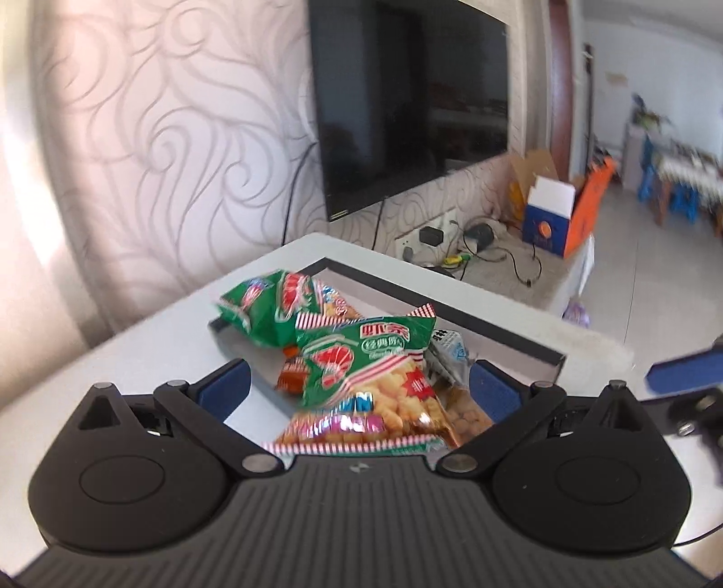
Measured from the camera, the point at x=226, y=408 is 11.1 centimetres away.
The picture puts the point at x=254, y=375 at a depth of 27.6 centimetres.
The distance from the camera to the point at x=307, y=110 is 54.9 centimetres.
The point at x=575, y=157 is at a depth of 268.4 centimetres.
